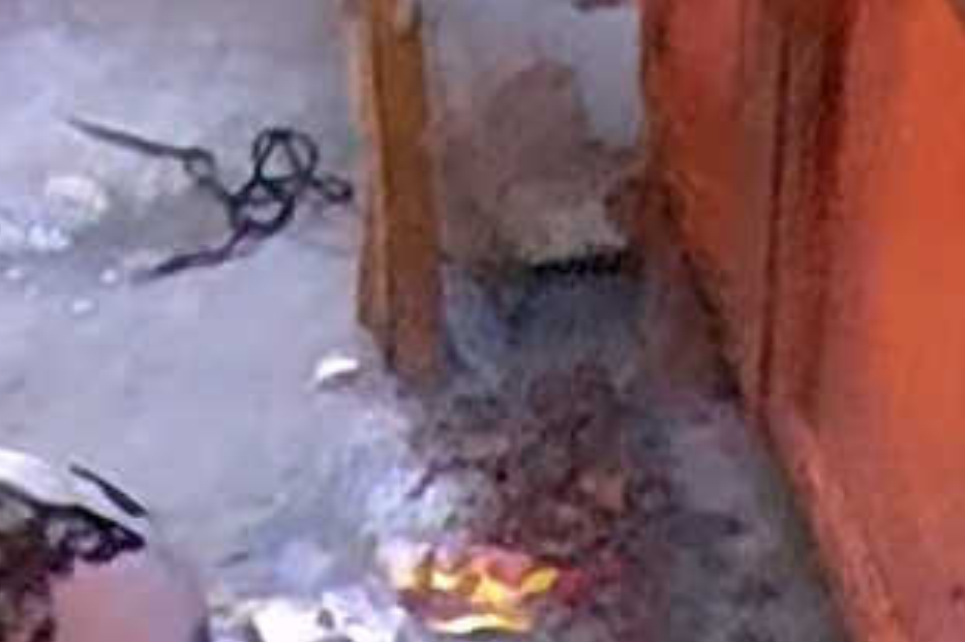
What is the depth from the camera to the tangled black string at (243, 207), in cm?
129.0
